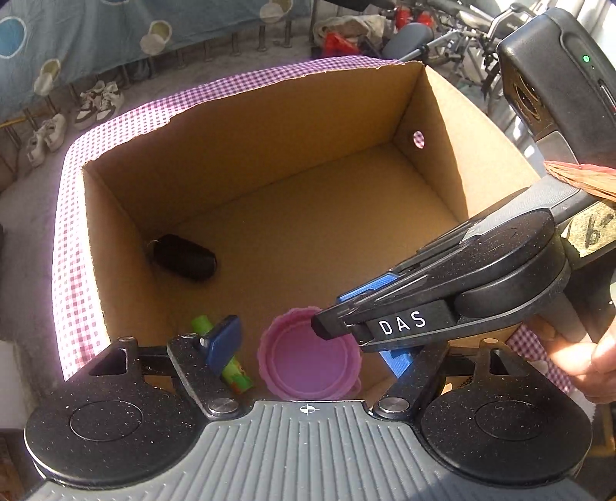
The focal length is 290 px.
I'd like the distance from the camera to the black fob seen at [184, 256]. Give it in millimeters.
214 millimetres
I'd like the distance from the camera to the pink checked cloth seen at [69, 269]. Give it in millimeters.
209 millimetres
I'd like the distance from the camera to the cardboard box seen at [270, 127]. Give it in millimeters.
205 millimetres
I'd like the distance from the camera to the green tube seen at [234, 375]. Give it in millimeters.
181 millimetres
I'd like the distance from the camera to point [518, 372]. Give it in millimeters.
64 millimetres
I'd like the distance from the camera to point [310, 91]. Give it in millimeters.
193 millimetres
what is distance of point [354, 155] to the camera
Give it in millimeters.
289 millimetres
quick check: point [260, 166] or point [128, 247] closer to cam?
point [128, 247]
